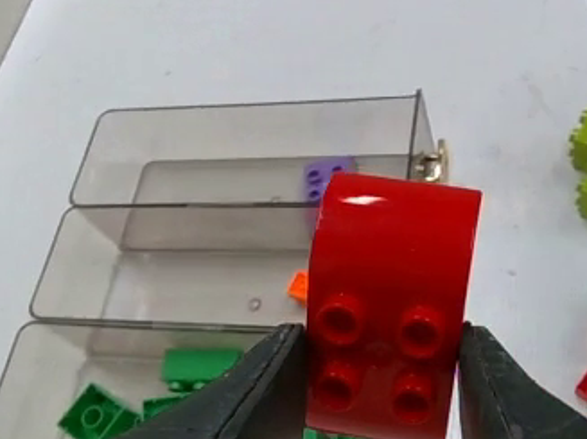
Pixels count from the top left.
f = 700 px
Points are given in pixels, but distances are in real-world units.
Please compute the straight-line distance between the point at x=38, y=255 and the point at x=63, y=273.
90 millimeters.
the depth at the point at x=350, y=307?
135 millimeters.
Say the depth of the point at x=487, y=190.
452 millimeters.
